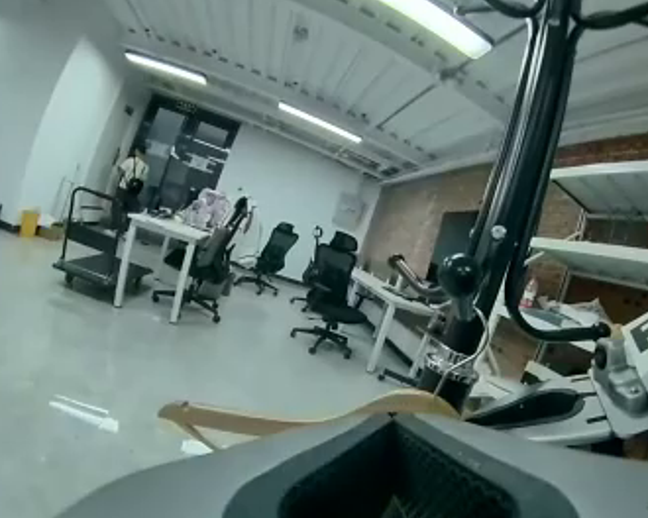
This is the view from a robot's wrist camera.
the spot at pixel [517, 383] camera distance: 1.35 metres
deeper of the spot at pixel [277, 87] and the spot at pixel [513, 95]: the spot at pixel [277, 87]
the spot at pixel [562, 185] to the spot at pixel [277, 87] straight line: 3.79 metres
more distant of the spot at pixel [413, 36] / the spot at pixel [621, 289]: the spot at pixel [413, 36]
